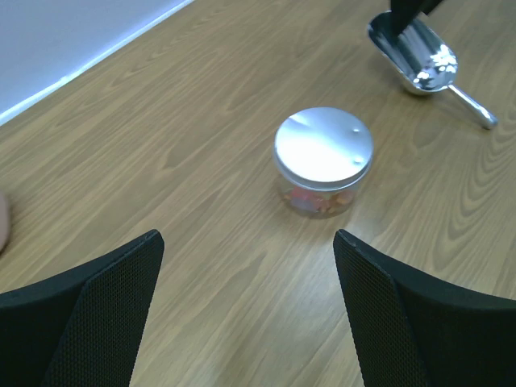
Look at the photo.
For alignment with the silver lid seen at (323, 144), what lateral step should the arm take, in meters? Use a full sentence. For the fingers to line up with the silver lid seen at (323, 144), the hand should shift 0.060 m to the right.
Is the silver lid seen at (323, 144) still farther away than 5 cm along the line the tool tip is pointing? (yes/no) yes
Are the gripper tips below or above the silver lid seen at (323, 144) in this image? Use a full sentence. In the image, the gripper tips are below the silver lid seen at (323, 144).
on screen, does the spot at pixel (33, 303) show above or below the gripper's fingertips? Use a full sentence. In the frame, the spot at pixel (33, 303) is below the gripper's fingertips.
